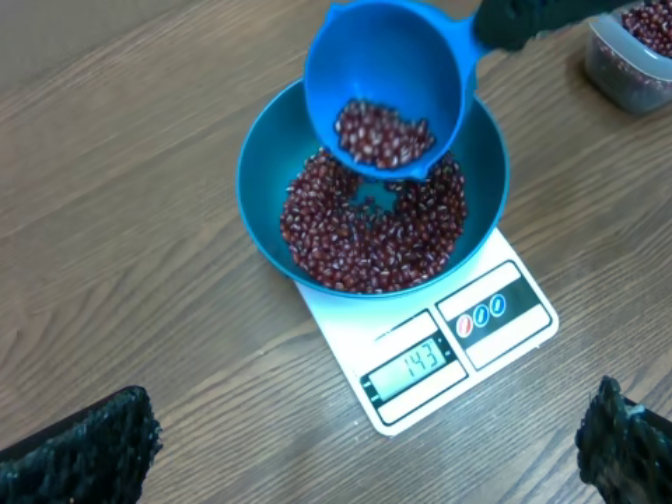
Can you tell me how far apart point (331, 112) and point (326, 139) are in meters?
0.014

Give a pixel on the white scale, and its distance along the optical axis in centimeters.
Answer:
(363, 336), 32.4 centimeters

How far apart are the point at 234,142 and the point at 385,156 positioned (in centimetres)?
23.0

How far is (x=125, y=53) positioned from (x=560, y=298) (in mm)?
477

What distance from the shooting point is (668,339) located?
12.20 inches

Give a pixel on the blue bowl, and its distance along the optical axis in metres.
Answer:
(263, 210), 0.310 metres

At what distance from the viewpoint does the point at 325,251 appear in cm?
30.9

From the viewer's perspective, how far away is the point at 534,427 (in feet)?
0.996

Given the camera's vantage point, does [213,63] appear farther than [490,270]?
Yes

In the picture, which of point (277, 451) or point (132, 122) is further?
point (132, 122)

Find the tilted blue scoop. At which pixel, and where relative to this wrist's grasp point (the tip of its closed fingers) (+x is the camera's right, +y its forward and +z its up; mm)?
(389, 63), offset (20, 133, 129)

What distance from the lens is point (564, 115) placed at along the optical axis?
38.7cm

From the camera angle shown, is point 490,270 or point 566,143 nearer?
point 490,270

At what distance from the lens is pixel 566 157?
372 mm

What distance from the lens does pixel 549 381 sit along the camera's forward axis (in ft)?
1.024

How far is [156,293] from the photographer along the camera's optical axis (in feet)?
1.249

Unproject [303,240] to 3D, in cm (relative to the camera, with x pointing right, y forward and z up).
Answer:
(-2.2, 31.6, 0.8)

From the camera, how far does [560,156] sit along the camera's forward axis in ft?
1.226

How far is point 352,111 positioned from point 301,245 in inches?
4.15

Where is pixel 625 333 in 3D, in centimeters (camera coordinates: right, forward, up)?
(21.3, 31.6, -6.1)
